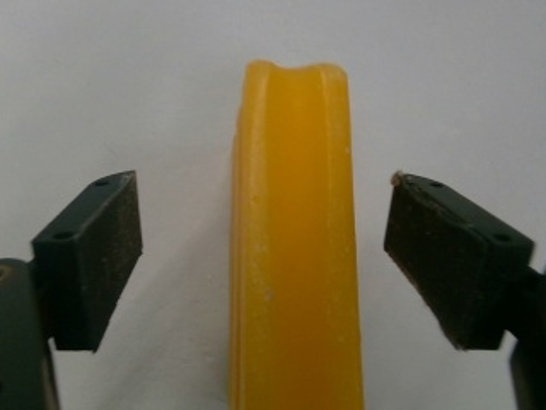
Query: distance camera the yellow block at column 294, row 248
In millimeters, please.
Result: 92 mm
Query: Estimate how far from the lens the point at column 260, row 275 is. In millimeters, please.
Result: 89 mm
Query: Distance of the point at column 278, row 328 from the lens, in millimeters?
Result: 88 mm
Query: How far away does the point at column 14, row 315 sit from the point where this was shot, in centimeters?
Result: 5.8 cm
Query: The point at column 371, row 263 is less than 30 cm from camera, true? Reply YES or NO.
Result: YES
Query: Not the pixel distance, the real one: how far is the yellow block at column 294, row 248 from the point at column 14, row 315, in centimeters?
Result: 6.0 cm
